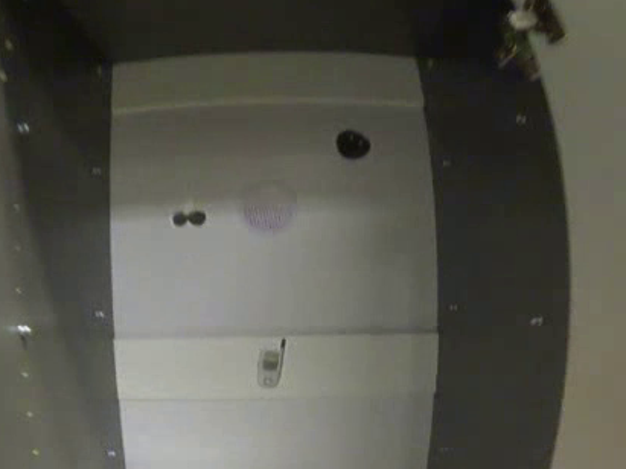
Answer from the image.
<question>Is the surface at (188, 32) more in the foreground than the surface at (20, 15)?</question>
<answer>No</answer>
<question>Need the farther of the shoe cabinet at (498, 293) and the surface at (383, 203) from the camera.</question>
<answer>The surface at (383, 203)</answer>
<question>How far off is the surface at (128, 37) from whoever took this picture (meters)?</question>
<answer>About 0.466 meters</answer>
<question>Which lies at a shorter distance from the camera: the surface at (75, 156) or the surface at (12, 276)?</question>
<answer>The surface at (12, 276)</answer>
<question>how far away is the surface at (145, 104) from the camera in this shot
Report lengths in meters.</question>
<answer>About 0.536 meters</answer>
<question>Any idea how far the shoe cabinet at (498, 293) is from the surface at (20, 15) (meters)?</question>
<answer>About 0.432 meters</answer>
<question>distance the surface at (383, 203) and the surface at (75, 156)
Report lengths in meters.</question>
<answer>About 0.315 meters</answer>
